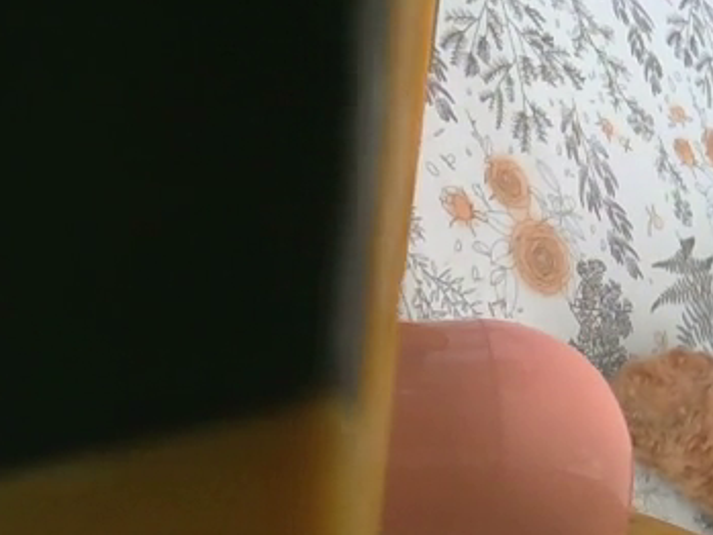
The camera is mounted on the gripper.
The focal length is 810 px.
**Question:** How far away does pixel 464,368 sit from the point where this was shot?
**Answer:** About 0.072 m.

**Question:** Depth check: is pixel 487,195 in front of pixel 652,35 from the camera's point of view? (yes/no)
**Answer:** Yes.

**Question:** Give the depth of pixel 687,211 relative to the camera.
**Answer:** About 0.492 m.

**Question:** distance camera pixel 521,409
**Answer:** About 0.069 m.

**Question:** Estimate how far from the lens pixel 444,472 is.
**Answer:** About 0.067 m.

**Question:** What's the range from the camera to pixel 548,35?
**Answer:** About 0.471 m.

